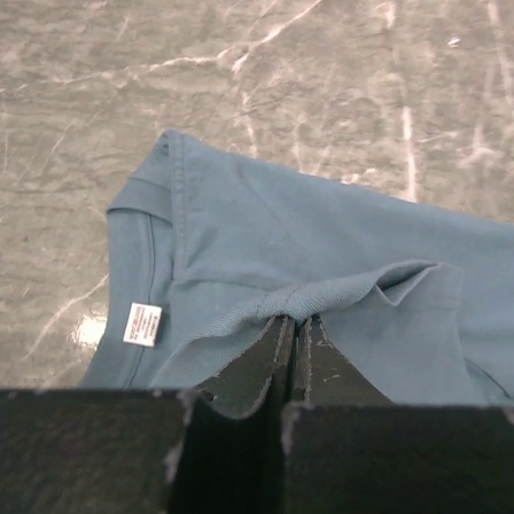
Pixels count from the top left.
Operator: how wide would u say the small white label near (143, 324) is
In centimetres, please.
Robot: 2.0 cm.
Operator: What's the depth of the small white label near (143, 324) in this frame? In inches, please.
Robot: 11.4 in.
